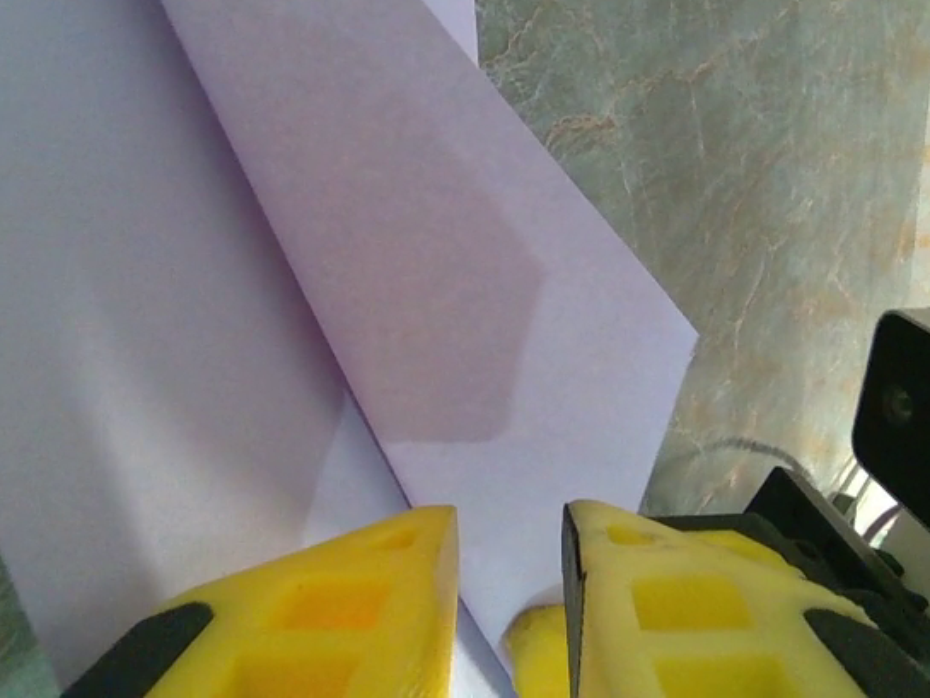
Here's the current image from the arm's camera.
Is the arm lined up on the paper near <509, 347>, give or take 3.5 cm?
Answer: yes
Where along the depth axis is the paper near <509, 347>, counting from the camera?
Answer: 9.8 cm
